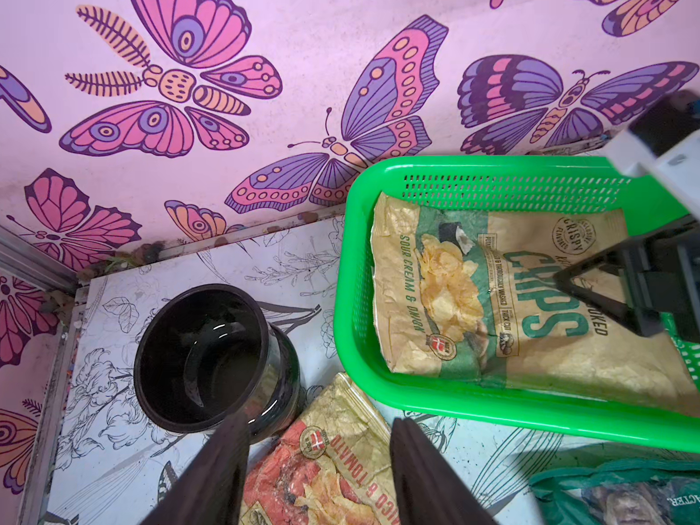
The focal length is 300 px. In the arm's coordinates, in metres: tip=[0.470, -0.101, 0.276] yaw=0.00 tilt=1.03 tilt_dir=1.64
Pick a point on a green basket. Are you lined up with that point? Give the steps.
Green basket: at (573, 184)
Spot straight below the gripper: (349, 452)
Offset right in the image ~ 0.263 m
Offset up in the image ~ 0.234 m
Image right, in the arm's axes = (cos(yaw), sin(yaw)) = (cos(0.00), sin(0.00)) = (1.000, 0.000)
Image up, in the arm's axes = (-sin(yaw), cos(yaw)) = (0.000, 1.000)
Move = offset right * image right + offset up * image up = 0.263 * (1.000, 0.000) + 0.234 * (0.000, 1.000) = (0.263, 0.234) m
Goal = tip + move = (0.470, -0.101) + (0.263, 0.234) = (0.733, 0.133) m
Distance to move = sqrt(0.263**2 + 0.234**2) = 0.352 m
Lined up (within 0.02 m)? 0.352 >= 0.02, so no
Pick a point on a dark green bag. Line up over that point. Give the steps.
Dark green bag: at (633, 497)
Spot straight below the gripper: (349, 452)
Offset right in the image ~ 0.250 m
Offset up in the image ~ -0.033 m
Image right, in the arm's axes = (cos(yaw), sin(yaw)) = (cos(0.00), sin(0.00)) = (1.000, 0.000)
Image up, in the arm's axes = (-sin(yaw), cos(yaw)) = (0.000, 1.000)
Move = offset right * image right + offset up * image up = 0.250 * (1.000, 0.000) + (-0.033) * (0.000, 1.000) = (0.250, -0.033) m
Goal = tip + move = (0.470, -0.101) + (0.250, -0.033) = (0.720, -0.134) m
Distance to move = sqrt(0.250**2 + (-0.033)**2) = 0.252 m
Lined up before the move (within 0.02 m)? 0.252 >= 0.02, so no
